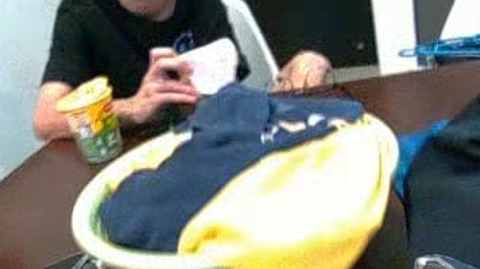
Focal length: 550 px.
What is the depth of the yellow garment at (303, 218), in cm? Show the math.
Real size ~ 11.8 cm
Endpoints: (209, 257), (389, 183)
Apparent size = sqrt((389 - 209)**2 + (257 - 183)**2) = 195 px
Depth = focal length * real size / apparent size = 550 * 11.8 / 195 = 33.3 cm
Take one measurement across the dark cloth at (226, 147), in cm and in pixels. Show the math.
Real size ~ 19.6 cm
Endpoints: (106, 235), (295, 98)
Apparent size = sqrt((295 - 106)**2 + (235 - 98)**2) = 233 px
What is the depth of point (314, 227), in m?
0.31
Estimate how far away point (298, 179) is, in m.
0.35
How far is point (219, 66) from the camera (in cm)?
91.3
